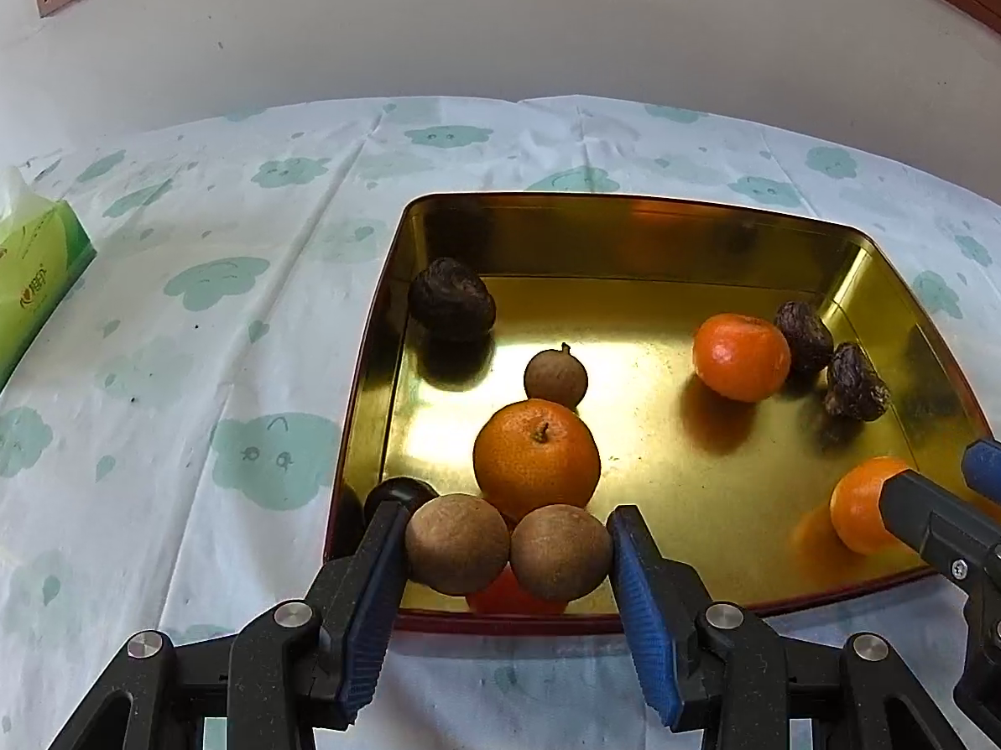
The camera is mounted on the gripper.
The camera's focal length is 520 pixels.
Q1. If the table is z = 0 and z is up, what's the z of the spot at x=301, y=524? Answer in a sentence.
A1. Its height is 0.0cm.

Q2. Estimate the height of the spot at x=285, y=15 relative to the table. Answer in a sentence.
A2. Its height is 8.0cm.

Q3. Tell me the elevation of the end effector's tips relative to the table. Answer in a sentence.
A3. The drop is 4.3cm.

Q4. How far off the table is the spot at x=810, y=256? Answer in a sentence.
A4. Its height is 2.8cm.

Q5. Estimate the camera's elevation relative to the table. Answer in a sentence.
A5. The camera is at 16.7cm.

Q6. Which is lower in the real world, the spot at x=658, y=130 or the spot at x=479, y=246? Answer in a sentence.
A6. The spot at x=658, y=130 is lower.

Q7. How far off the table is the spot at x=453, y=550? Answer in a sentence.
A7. It's 6.4cm up.

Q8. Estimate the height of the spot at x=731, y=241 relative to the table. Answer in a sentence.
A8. Its height is 3.1cm.

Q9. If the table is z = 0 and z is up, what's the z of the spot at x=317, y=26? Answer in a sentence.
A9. It's 5.9cm up.

